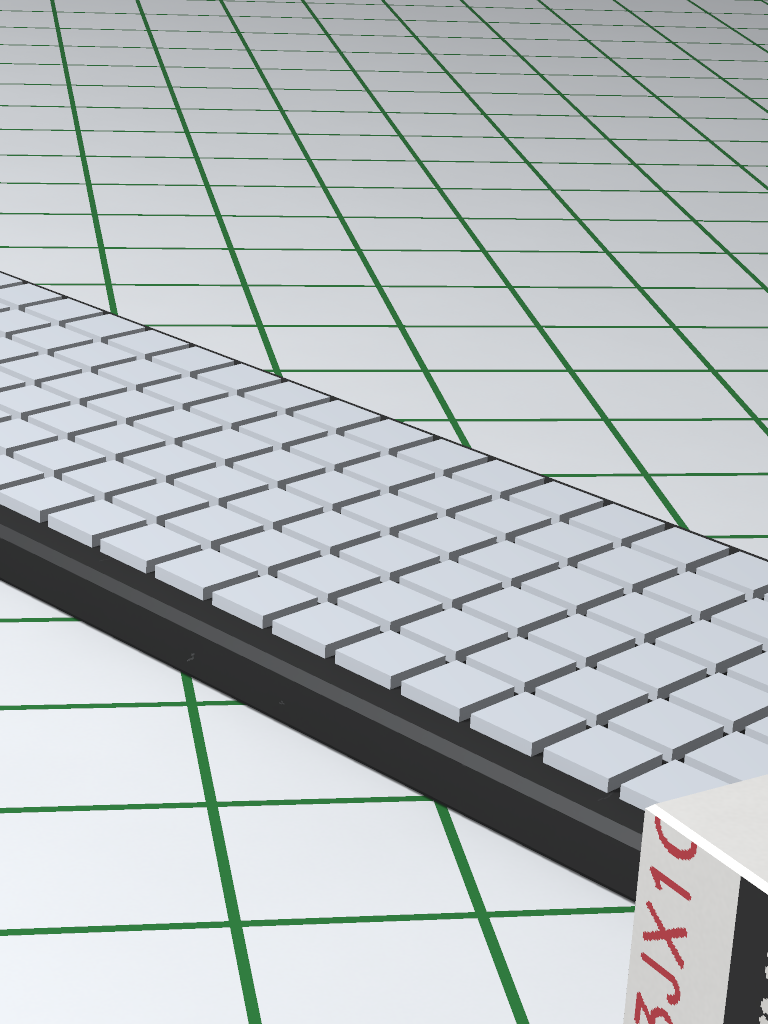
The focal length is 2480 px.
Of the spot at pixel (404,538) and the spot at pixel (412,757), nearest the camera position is the spot at pixel (412,757).
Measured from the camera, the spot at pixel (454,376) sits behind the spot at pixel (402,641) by 221 millimeters.
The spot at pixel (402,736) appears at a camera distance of 483 millimeters.
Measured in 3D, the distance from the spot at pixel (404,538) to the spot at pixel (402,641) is 60 millimeters.
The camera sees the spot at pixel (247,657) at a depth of 513 millimeters.
